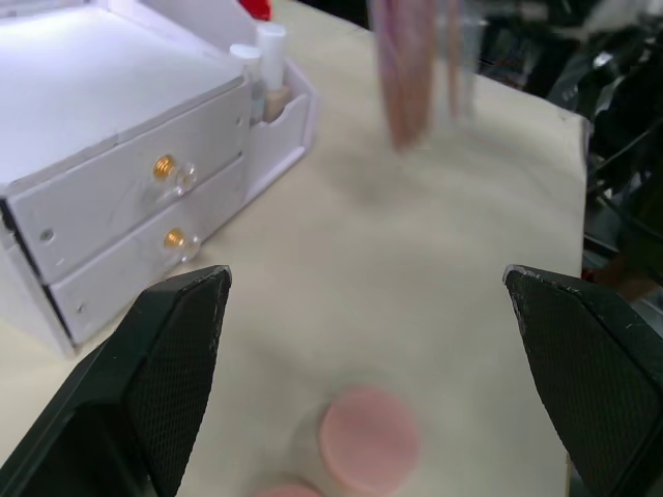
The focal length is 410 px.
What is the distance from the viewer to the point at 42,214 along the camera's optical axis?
0.168 meters

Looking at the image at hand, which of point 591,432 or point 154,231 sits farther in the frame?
point 154,231

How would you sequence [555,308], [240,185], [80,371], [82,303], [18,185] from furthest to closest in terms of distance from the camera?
[240,185]
[82,303]
[18,185]
[555,308]
[80,371]

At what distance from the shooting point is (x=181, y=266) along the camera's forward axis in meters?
0.281

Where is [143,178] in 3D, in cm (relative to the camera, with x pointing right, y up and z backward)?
(-9.7, 3.4, -20.8)

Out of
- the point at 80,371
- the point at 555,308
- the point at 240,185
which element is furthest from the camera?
the point at 240,185

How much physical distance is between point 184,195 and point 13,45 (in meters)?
0.138

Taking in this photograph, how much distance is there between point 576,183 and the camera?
1.635 feet

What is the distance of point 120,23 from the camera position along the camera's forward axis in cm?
29.1

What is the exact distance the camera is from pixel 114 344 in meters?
0.062

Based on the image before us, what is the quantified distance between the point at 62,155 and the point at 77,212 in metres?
0.025

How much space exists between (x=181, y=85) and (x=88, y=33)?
0.318 ft

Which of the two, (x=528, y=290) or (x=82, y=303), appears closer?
(x=528, y=290)

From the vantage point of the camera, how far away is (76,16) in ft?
0.923

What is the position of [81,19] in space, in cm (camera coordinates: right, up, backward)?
(-17.6, 15.9, -28.1)

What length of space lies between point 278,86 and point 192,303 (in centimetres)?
29.5

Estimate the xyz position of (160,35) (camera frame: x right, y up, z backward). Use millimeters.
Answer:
(-119, 146, -279)

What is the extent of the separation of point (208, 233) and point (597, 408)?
0.871 ft

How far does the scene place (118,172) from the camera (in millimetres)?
193

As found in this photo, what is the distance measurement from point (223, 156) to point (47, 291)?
0.415ft

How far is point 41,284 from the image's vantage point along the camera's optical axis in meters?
0.184

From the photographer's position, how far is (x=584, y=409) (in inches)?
2.77

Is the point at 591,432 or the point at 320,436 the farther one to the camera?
the point at 320,436
